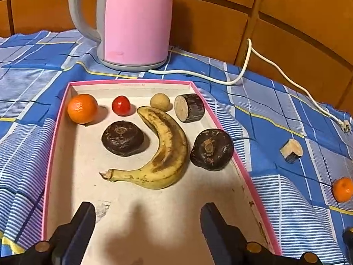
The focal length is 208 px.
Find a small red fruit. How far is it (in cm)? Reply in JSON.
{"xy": [121, 105], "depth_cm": 26.1}
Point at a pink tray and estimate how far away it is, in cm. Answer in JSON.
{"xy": [245, 174], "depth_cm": 19.6}
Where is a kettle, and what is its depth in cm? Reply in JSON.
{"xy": [133, 7], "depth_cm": 27.9}
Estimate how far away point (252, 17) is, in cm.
39.0
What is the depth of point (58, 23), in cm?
51.9
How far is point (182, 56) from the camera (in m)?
0.436
